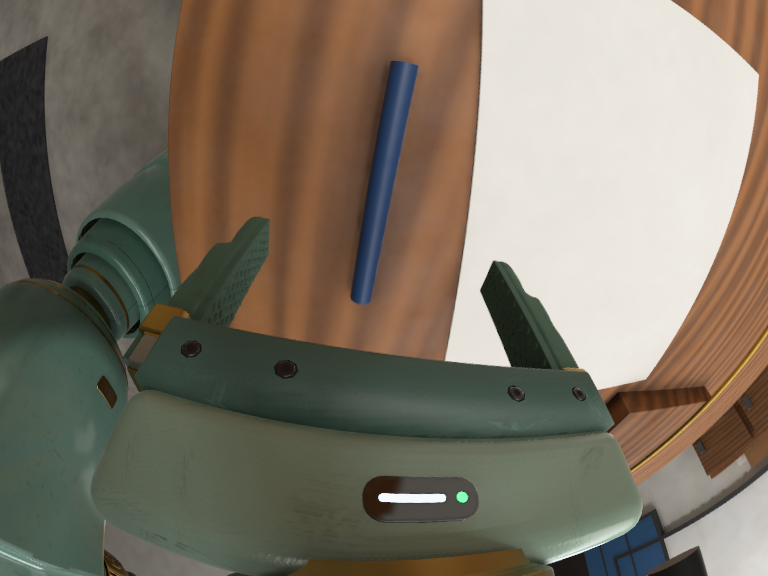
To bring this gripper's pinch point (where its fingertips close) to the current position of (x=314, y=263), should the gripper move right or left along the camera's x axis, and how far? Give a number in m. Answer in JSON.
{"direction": "left", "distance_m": 0.049}

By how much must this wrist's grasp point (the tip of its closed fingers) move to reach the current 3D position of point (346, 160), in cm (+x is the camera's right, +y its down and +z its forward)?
(-2.2, -6.2, 3.0)

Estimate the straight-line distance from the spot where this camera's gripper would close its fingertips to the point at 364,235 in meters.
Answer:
0.05

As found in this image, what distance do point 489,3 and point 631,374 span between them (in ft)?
1.42

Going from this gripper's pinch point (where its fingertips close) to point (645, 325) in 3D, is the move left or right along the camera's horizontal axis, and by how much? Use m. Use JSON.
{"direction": "right", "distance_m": 0.292}

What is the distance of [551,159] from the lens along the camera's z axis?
0.575 feet

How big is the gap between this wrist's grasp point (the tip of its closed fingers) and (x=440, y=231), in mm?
74

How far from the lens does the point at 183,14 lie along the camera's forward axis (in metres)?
0.12

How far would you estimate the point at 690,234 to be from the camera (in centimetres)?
20.1

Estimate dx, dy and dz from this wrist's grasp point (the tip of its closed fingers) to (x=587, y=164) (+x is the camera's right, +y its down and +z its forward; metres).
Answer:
(0.142, -0.070, 0.023)

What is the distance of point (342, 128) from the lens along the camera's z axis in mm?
170

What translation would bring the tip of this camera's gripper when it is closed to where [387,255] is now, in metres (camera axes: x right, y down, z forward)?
(0.003, -0.007, 0.068)

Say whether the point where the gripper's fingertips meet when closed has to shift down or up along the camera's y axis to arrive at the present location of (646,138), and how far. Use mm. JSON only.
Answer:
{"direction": "up", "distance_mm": 95}

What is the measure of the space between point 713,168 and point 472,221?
25.7cm

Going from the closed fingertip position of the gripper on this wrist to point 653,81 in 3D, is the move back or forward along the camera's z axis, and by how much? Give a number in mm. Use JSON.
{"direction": "back", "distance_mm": 20}

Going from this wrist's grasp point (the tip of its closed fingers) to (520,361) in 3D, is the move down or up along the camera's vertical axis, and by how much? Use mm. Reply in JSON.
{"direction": "down", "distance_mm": 45}

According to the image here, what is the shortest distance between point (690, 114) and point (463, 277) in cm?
24.7

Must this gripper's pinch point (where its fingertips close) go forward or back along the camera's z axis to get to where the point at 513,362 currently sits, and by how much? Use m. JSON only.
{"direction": "back", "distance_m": 0.034}

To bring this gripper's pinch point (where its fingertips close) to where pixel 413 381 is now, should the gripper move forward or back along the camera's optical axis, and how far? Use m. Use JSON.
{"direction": "back", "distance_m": 0.089}

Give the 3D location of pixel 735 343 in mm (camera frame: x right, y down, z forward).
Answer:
(662, 105, 319)
